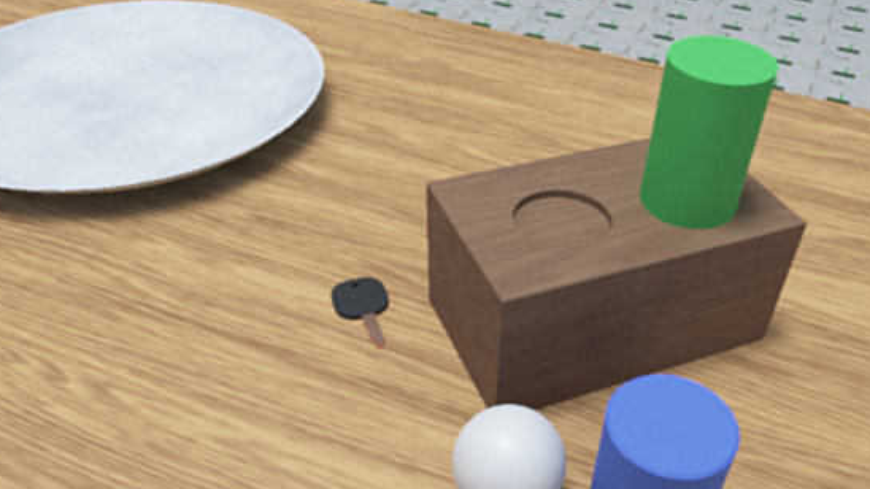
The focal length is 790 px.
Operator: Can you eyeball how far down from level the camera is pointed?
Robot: 38°
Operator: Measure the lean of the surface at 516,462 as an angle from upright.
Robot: 53°
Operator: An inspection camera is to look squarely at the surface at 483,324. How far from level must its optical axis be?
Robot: 0°
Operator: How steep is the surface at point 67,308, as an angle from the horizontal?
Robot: 0°
